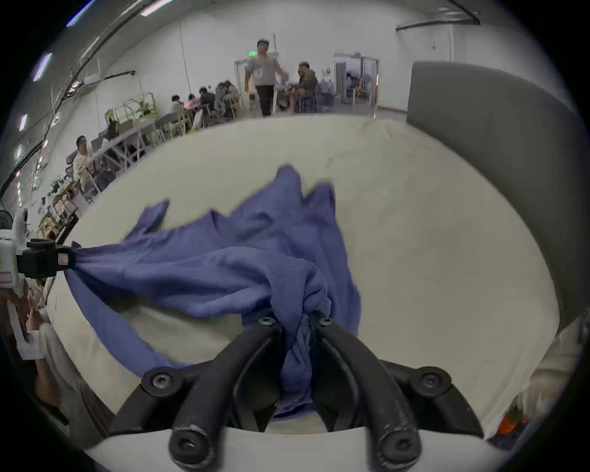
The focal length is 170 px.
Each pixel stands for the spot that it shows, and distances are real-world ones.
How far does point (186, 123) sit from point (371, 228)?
528.0 centimetres

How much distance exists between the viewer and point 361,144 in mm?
526

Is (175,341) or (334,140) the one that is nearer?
(175,341)

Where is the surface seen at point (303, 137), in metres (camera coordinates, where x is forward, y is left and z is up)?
(0.595, -0.034, 0.374)

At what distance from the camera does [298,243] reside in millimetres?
228

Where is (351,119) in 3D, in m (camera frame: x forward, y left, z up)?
(0.847, -0.330, 0.682)

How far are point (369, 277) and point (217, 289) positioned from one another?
181 millimetres

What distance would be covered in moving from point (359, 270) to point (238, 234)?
0.571 feet

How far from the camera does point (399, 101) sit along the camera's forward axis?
4707 mm

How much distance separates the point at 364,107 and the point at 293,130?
21.656 ft

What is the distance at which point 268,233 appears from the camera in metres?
0.25

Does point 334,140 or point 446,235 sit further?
point 334,140

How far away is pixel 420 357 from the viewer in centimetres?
12.7

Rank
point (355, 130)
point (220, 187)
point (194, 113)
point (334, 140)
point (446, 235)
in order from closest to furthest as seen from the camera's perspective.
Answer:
point (446, 235)
point (220, 187)
point (334, 140)
point (355, 130)
point (194, 113)

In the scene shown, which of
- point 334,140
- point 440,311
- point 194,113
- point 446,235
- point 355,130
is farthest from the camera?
point 194,113

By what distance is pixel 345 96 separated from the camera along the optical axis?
5000mm

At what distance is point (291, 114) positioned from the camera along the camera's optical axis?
11.620 feet

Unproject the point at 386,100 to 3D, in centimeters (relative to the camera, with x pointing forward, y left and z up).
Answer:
(478.8, -353.3, 524.6)

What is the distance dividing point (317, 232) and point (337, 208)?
8.3 cm

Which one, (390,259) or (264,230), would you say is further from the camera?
(264,230)

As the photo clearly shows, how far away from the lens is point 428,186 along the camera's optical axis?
0.34 meters

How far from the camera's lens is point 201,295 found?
15.9cm

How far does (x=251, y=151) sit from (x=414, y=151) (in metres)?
0.59
